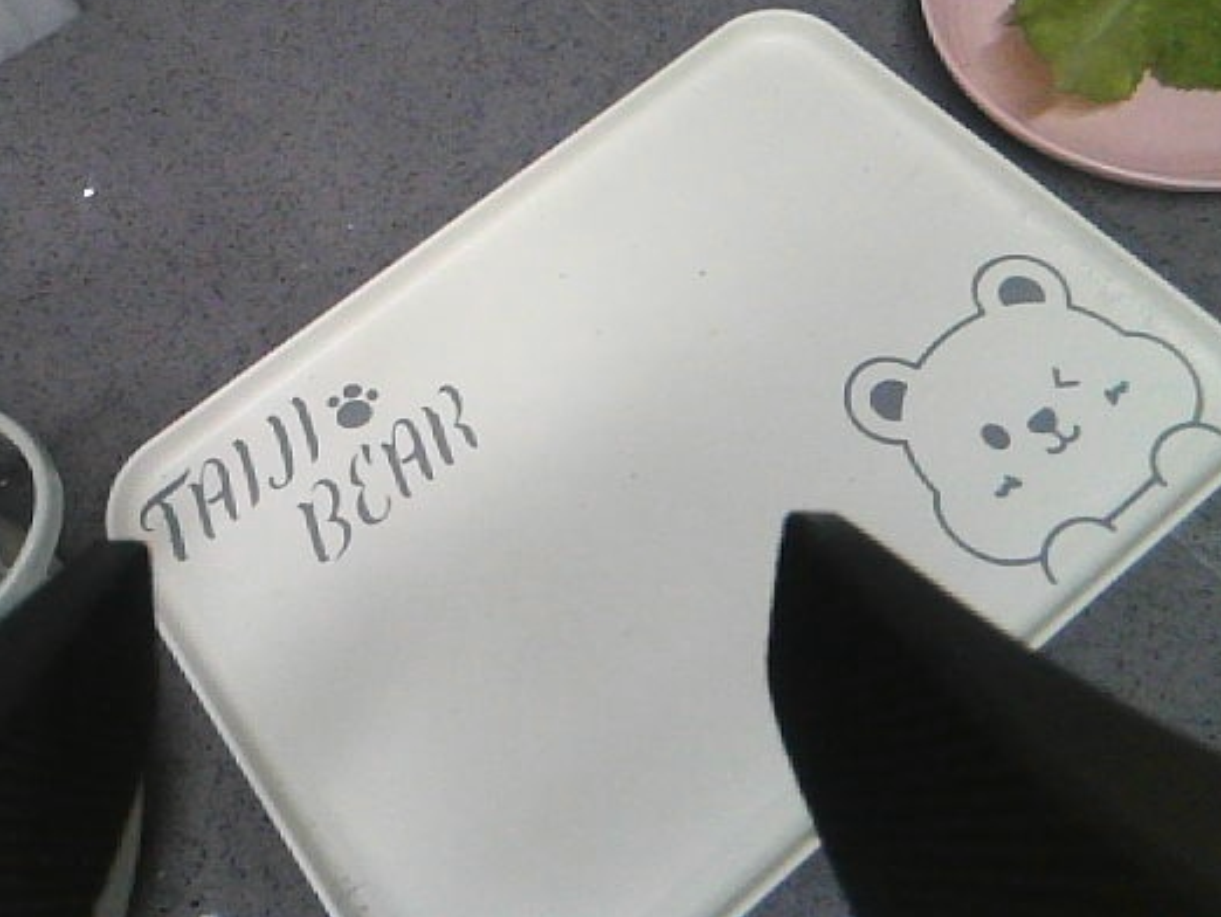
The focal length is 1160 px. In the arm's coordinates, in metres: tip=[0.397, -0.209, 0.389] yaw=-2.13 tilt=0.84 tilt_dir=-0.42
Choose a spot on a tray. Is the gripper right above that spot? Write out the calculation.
Tray: pixel (461, 541)
Spot straight below the gripper: (568, 788)
Offset right in the picture ≈ -0.037 m
Offset up in the picture ≈ 0.088 m
Picture right, in the arm's axes = (cos(yaw), sin(yaw)) = (cos(-2.13), sin(-2.13)) = (-0.531, -0.848)
Picture up, in the arm's axes = (-sin(yaw), cos(yaw)) = (0.848, -0.531)
Move = offset right × picture right + offset up × picture up = -0.037 × (-0.531, -0.848) + 0.088 × (0.848, -0.531) = (0.094, -0.015) m
Target = tip + move = (0.397, -0.209) + (0.094, -0.015) = (0.491, -0.224) m
Length of the move = √(0.094² + (-0.015)²) = 0.095 m
Lined up (within 0.02 m)? 0.095 ≥ 0.02, so no
